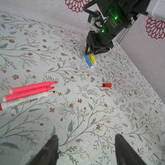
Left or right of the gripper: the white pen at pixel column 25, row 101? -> left
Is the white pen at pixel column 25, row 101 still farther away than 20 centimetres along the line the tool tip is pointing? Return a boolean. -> false
